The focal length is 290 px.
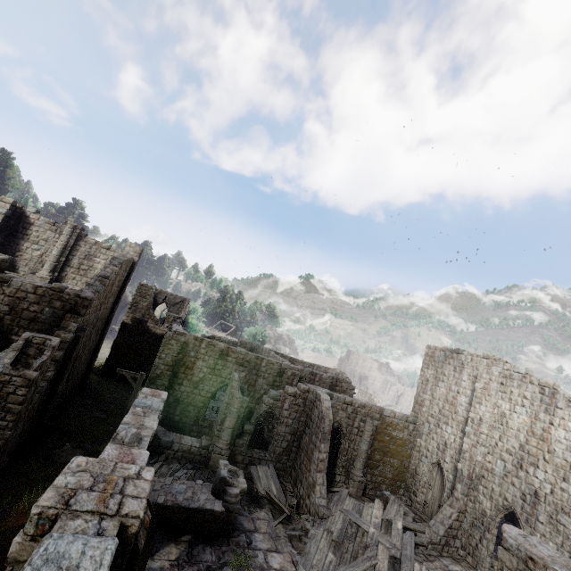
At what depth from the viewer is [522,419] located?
54.4 feet

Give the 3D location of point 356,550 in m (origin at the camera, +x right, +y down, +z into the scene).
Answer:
(3.21, 11.98, 12.93)

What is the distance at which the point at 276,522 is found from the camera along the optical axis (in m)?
14.1

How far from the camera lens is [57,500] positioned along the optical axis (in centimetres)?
370

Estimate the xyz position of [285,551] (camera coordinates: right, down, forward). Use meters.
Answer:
(0.02, 11.79, 12.64)

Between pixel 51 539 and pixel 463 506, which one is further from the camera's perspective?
pixel 463 506

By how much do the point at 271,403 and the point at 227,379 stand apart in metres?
4.65

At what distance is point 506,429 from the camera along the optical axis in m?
17.2

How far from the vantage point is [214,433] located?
1792cm

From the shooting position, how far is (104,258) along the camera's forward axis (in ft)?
82.9

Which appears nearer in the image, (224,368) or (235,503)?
(235,503)

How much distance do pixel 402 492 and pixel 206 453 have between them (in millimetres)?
15387

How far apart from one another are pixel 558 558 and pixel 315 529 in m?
10.2

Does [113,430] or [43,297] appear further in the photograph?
[113,430]

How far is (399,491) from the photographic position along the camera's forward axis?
21672 millimetres

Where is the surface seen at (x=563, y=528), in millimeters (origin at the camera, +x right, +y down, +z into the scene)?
(13210, 11556, 13570)

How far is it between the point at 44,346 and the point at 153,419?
886cm

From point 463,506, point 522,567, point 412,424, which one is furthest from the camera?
point 412,424

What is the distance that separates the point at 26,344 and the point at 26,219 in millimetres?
17116

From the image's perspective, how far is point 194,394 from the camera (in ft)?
69.3

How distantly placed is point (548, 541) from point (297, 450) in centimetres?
1314

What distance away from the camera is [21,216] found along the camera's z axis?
23.2m

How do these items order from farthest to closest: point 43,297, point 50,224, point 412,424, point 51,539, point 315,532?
point 50,224
point 412,424
point 43,297
point 315,532
point 51,539
